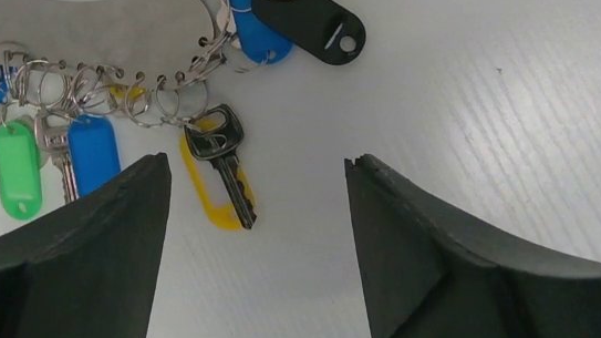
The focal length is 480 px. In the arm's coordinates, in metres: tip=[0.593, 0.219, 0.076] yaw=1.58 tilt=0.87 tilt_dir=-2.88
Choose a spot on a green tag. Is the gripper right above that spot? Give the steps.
Green tag: pixel (16, 167)
Where the gripper would land: (294, 143)
Gap right in the image ≈ -0.136 m
Gap up in the image ≈ -0.015 m
Image right, in the arm's axes = (cos(yaw), sin(yaw)) = (cos(1.58), sin(1.58)) = (-0.009, 1.000)
Image up, in the arm's axes = (-sin(yaw), cos(yaw)) = (-1.000, -0.009)
Move = gap right × image right + gap up × image up = -0.136 × (-0.009, 1.000) + (-0.015) × (-1.000, -0.009) = (0.016, -0.136) m
New position = tip + move = (0.593, 0.219) + (0.016, -0.136) = (0.609, 0.083) m
Distance to move = √(0.016² + (-0.136)²) = 0.137 m
Lined up (within 0.02 m)? 0.137 ≥ 0.02, so no
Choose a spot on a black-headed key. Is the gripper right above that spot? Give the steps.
Black-headed key: pixel (225, 157)
Where the gripper would land: (294, 143)
Gap right in the image ≈ -0.028 m
Gap up in the image ≈ -0.006 m
Image right, in the arm's axes = (cos(yaw), sin(yaw)) = (cos(1.58), sin(1.58)) = (-0.009, 1.000)
Image up, in the arm's axes = (-sin(yaw), cos(yaw)) = (-1.000, -0.009)
Move = gap right × image right + gap up × image up = -0.028 × (-0.009, 1.000) + (-0.006) × (-1.000, -0.009) = (0.006, -0.028) m
New position = tip + move = (0.593, 0.219) + (0.006, -0.028) = (0.599, 0.191) m
Distance to move = √(0.006² + (-0.028)²) = 0.029 m
Lined up (within 0.02 m)? 0.029 ≥ 0.02, so no
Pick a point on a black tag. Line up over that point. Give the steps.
Black tag: pixel (309, 24)
Where the gripper would land: (294, 143)
Gap right in the image ≈ 0.008 m
Gap up in the image ≈ 0.048 m
Image right, in the arm's axes = (cos(yaw), sin(yaw)) = (cos(1.58), sin(1.58)) = (-0.009, 1.000)
Image up, in the arm's axes = (-sin(yaw), cos(yaw)) = (-1.000, -0.009)
Move = gap right × image right + gap up × image up = 0.008 × (-0.009, 1.000) + 0.048 × (-1.000, -0.009) = (-0.048, 0.008) m
New position = tip + move = (0.593, 0.219) + (-0.048, 0.008) = (0.545, 0.227) m
Distance to move = √((-0.048)² + 0.008²) = 0.049 m
Already lined up (within 0.02 m)? 0.049 ≥ 0.02, so no
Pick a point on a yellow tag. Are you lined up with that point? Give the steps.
Yellow tag: pixel (207, 182)
Where the gripper would land: (294, 143)
Gap right in the image ≈ -0.038 m
Gap up in the image ≈ -0.018 m
Image right, in the arm's axes = (cos(yaw), sin(yaw)) = (cos(1.58), sin(1.58)) = (-0.009, 1.000)
Image up, in the arm's axes = (-sin(yaw), cos(yaw)) = (-1.000, -0.009)
Move = gap right × image right + gap up × image up = -0.038 × (-0.009, 1.000) + (-0.018) × (-1.000, -0.009) = (0.018, -0.038) m
New position = tip + move = (0.593, 0.219) + (0.018, -0.038) = (0.611, 0.181) m
Distance to move = √(0.018² + (-0.038)²) = 0.042 m
Lined up (within 0.02 m)? 0.042 ≥ 0.02, so no
